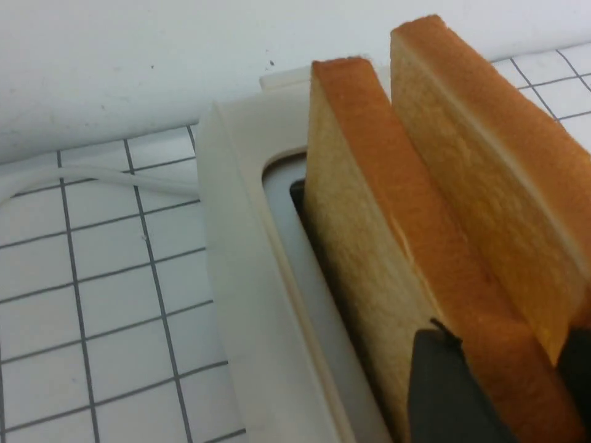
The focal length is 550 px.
Operator: Which is farther away in this picture, the spot at (128, 77) or the spot at (82, 372)?
Robot: spot at (128, 77)
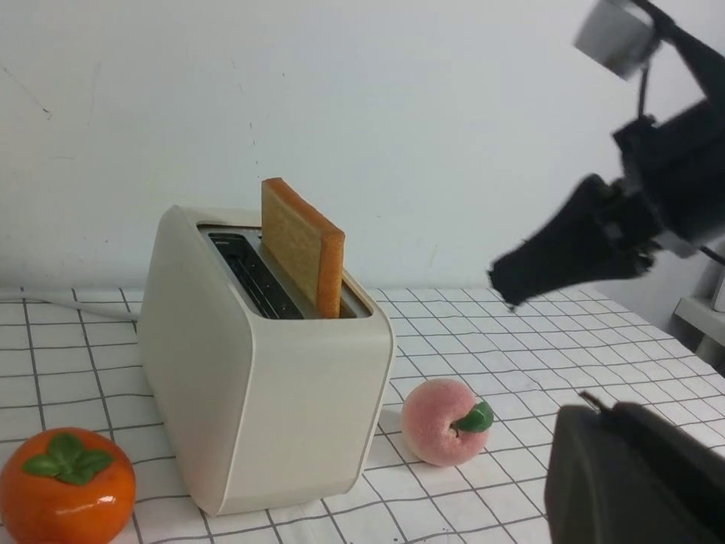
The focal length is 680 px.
Operator: Which is farther away in this picture, the spot at (40, 387) or the spot at (696, 29)?
Robot: spot at (696, 29)
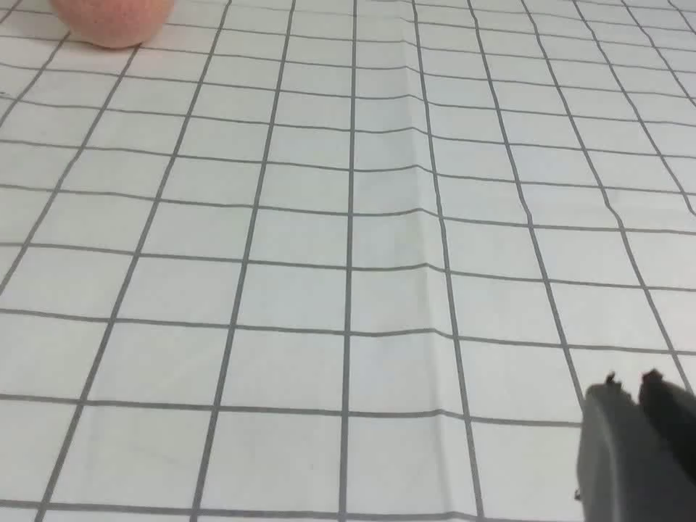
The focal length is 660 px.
Operator: Which is farther away in this picture, the spot at (552, 80) or the spot at (168, 333)?
Robot: spot at (552, 80)
